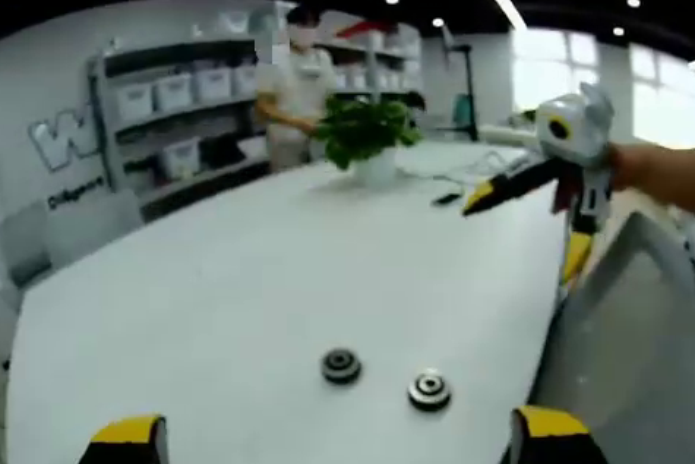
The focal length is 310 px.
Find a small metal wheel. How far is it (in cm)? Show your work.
Location: (340, 363)
Edge pixels: (321, 365), (360, 365)
Span in pixels = 360 - 321 = 39 px
True span ~ 4.2 cm
Distance = focal length * true span / span in pixels = 310 * 4.2 / 39 = 33.4 cm
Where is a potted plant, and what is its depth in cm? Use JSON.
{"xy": [359, 132], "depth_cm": 85.6}
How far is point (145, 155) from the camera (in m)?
2.145
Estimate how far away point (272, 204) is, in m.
0.951
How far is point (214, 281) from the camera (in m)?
0.556
